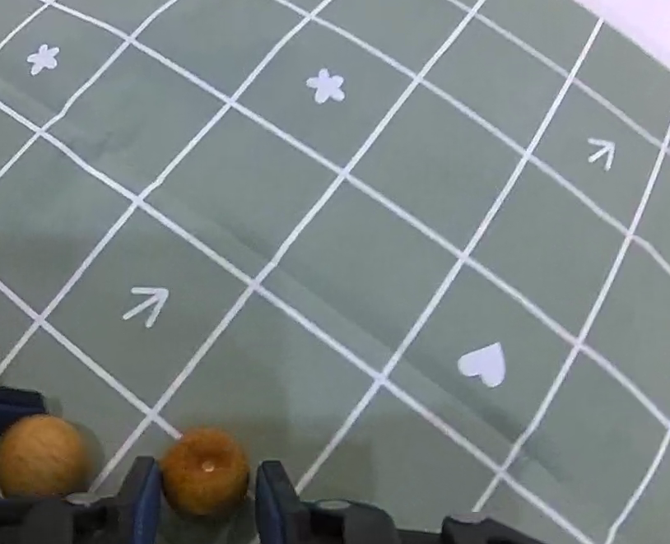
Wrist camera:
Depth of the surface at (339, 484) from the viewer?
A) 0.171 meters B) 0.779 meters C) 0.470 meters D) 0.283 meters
A)

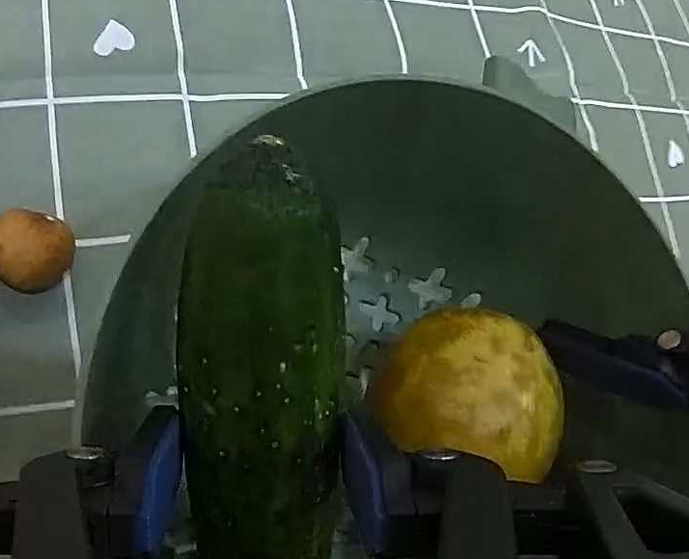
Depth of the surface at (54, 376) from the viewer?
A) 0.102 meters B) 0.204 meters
B)

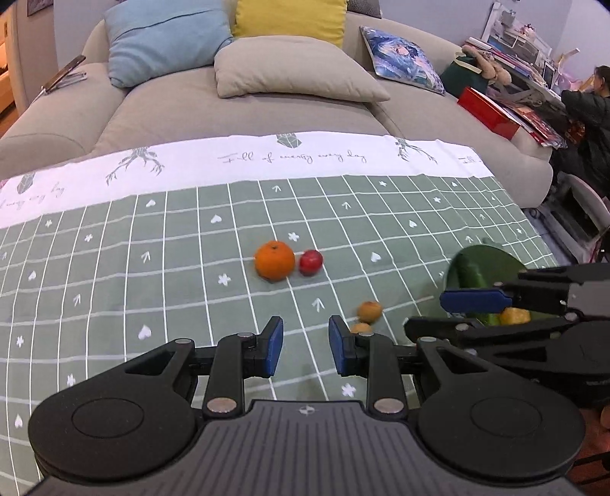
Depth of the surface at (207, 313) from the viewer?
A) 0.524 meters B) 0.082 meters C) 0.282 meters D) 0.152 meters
C)

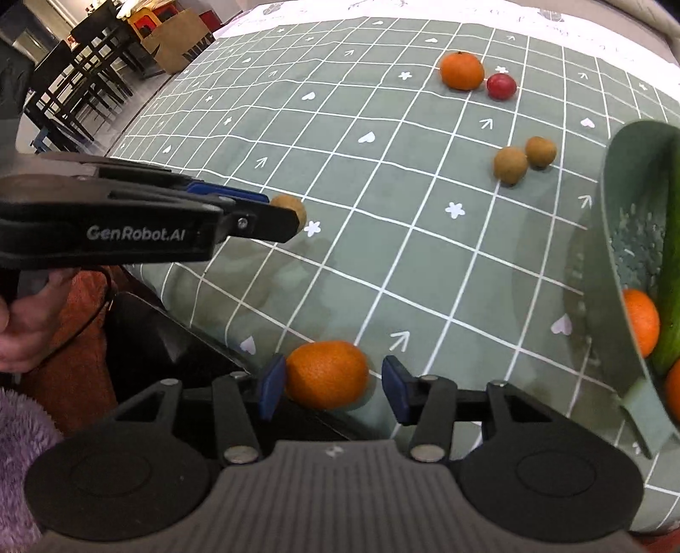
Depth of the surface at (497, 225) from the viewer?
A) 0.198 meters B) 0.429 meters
A)

